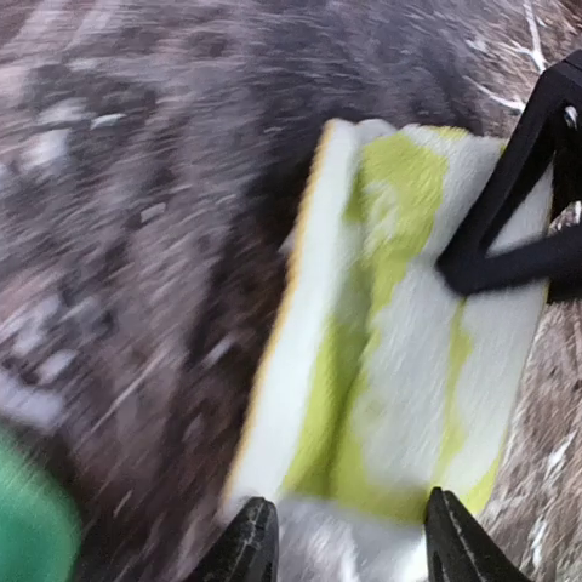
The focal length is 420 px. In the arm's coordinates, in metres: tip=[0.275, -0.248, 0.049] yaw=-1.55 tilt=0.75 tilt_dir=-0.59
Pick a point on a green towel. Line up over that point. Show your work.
Green towel: pixel (22, 530)
Going straight down, the gripper lands at: (339, 504)
Error right in the image ≈ -0.084 m
Error up in the image ≈ -0.009 m
Image right, in the arm's axes = (cos(yaw), sin(yaw)) = (cos(-1.55), sin(-1.55)) = (0.021, -1.000)
Image up, in the arm's axes = (-sin(yaw), cos(yaw)) = (1.000, 0.021)
Move = error right × image right + error up × image up = -0.084 × (0.021, -1.000) + (-0.009) × (1.000, 0.021) = (-0.011, 0.084) m
Target = tip + move = (0.275, -0.248) + (-0.011, 0.084) = (0.264, -0.164) m
Length of the move = √((-0.011)² + 0.084²) = 0.085 m
Lined up before moving (within 0.02 m)? 0.085 ≥ 0.02, so no
